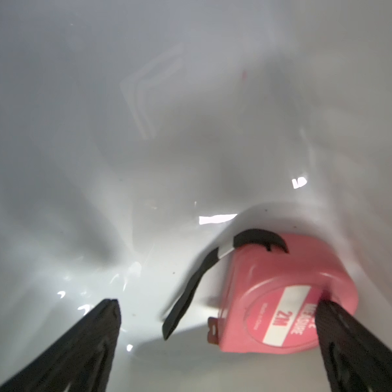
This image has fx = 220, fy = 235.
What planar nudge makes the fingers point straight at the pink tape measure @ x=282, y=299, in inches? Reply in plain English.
Relative to where the gripper currently aims, the pink tape measure @ x=282, y=299 lies 1.0 inches right and 0.4 inches up.
